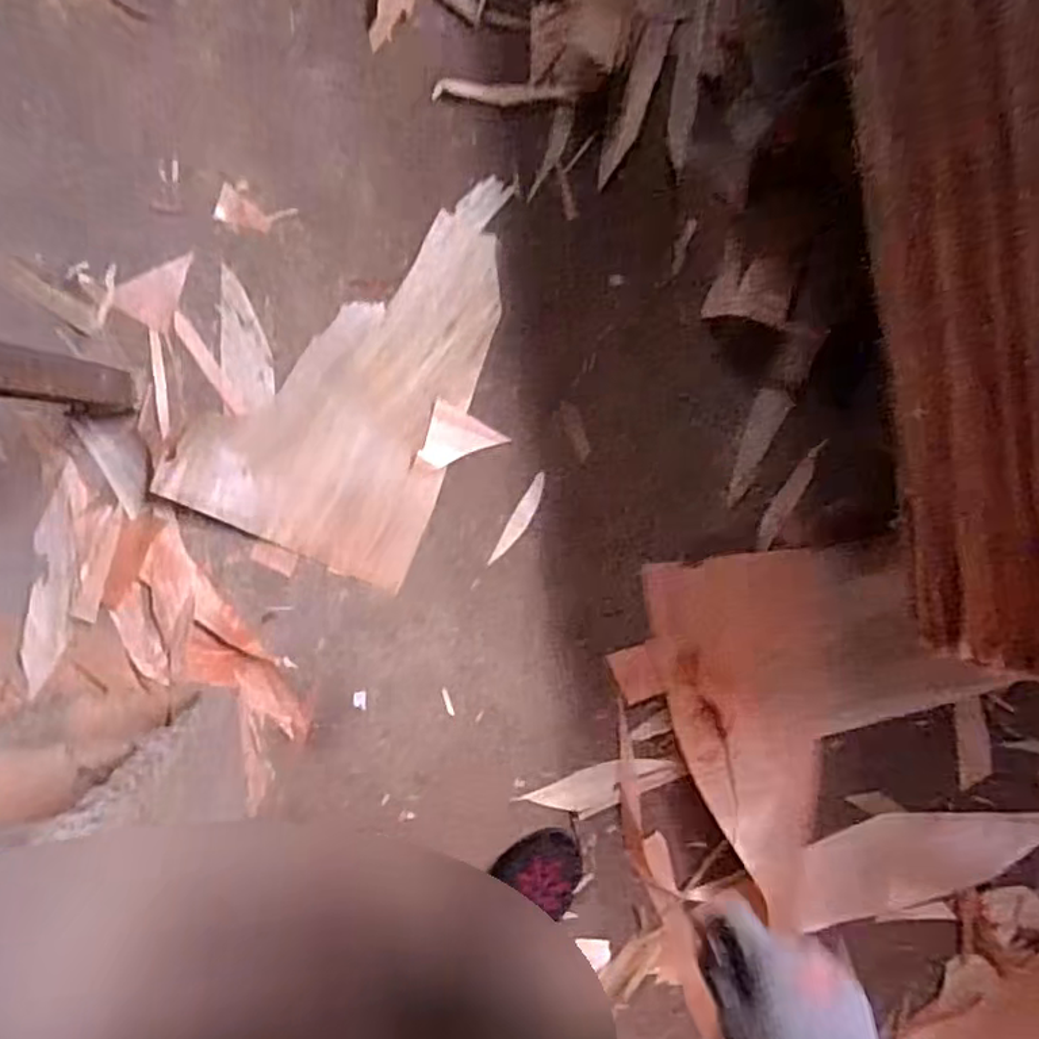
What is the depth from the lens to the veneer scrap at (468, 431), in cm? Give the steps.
Edge pixels: (434, 403), (509, 441)
Physical size parallel to the image plane ≈ 9.7 cm
Size in pixels = √((509 − 434)² + (441 − 403)²) = 84 px
Focal length ≈ 770 px
Depth = focal length × physical size ÷ size in pixels = 770 × 9.7 ÷ 84 = 88.9 cm
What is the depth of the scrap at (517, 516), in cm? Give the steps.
Edge pixels: (545, 473), (489, 566)
Physical size parallel to the image plane ≈ 12.7 cm
Size in pixels = √((545 − 489)² + (566 − 473)²) = 109 px
Depth = focal length × physical size ÷ size in pixels = 770 × 12.7 ÷ 109 = 89.7 cm
